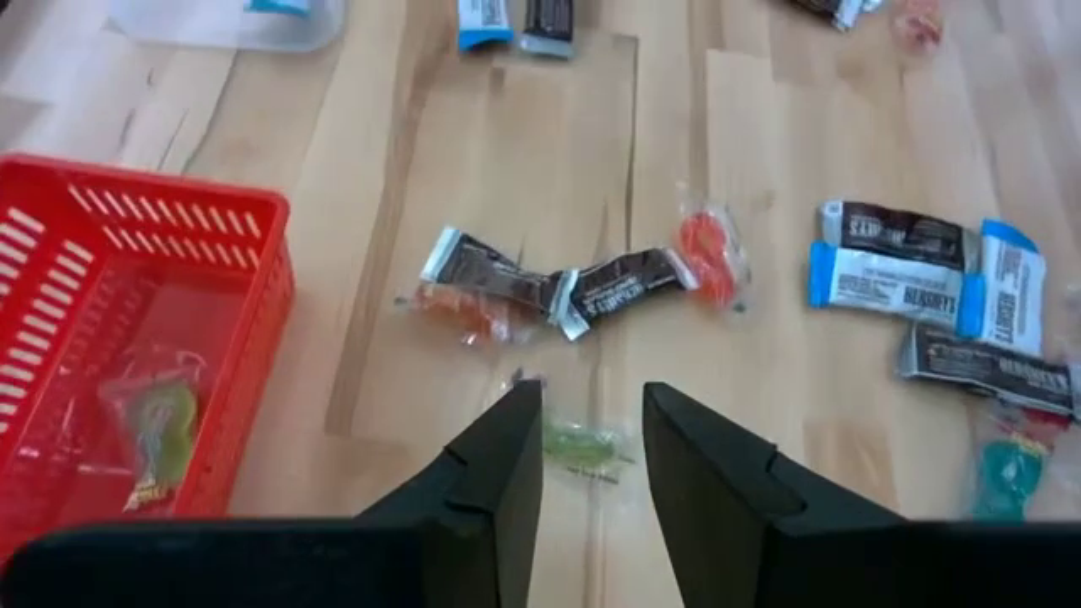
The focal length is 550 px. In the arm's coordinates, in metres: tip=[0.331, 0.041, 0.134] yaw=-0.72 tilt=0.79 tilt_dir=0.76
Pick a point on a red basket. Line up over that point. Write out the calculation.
Red basket: at (144, 255)
Spot straight below the gripper: (539, 491)
Error right in the image: about -0.182 m
Error up in the image: about 0.098 m
Image right, in the arm's axes = (cos(yaw), sin(yaw)) = (cos(-0.72), sin(-0.72)) = (0.752, -0.659)
Image up, in the arm's axes = (-sin(yaw), cos(yaw)) = (0.659, 0.752)
Move = error right * image right + error up * image up = -0.182 * (0.752, -0.659) + 0.098 * (0.659, 0.752) = (-0.072, 0.194) m
Target = tip + move = (0.331, 0.041) + (-0.072, 0.194) = (0.259, 0.235) m
Distance to move = sqrt((-0.072)^2 + 0.194^2) = 0.207 m
Lined up before moving (within 0.02 m)? 0.207 >= 0.02, so no
